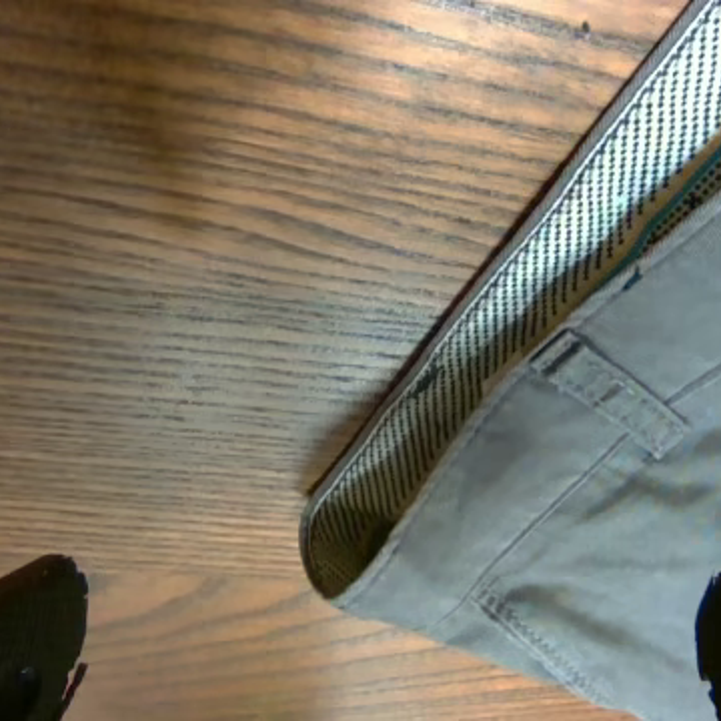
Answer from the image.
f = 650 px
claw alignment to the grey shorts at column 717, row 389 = 7.1 cm to the right, then 0.5 cm up.
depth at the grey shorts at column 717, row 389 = 14.1 cm.
